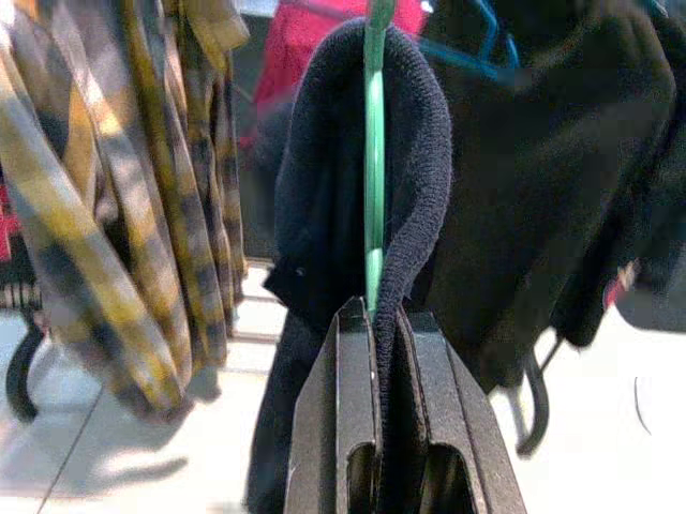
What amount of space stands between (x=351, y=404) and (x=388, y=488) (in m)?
0.02

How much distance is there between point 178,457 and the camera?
79.5 centimetres

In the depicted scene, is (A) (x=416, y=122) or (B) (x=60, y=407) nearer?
(A) (x=416, y=122)

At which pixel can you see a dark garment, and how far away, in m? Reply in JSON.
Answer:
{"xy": [323, 213], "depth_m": 0.136}

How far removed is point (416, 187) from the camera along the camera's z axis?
10.2 centimetres

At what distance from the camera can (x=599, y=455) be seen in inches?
34.10

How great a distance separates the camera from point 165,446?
0.81 m

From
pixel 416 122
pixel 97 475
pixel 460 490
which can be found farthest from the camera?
pixel 97 475

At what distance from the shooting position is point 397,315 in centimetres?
8.8

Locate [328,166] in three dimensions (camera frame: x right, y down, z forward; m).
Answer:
(-0.004, -0.025, 0.130)

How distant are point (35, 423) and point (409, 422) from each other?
3.309 feet

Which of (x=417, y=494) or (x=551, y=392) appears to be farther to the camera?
(x=551, y=392)

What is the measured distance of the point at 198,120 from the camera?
632 mm

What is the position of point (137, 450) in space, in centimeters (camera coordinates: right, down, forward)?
(-38.3, 37.3, 80.0)

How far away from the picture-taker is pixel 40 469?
0.77 m

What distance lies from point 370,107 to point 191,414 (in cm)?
88.0

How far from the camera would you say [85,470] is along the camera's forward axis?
30.45 inches

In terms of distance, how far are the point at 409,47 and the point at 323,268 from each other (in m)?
0.07

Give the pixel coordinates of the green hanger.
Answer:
[371,140]
